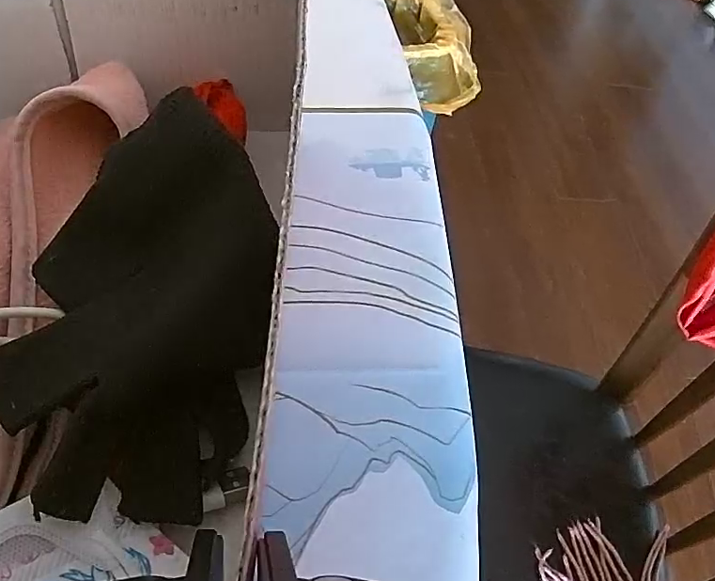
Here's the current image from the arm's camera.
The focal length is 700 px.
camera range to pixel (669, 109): 62.1 in
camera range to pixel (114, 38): 10.6 in
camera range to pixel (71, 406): 7.2 in
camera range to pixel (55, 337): 7.1 in
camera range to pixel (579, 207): 52.1 in
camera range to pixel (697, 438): 34.5 in
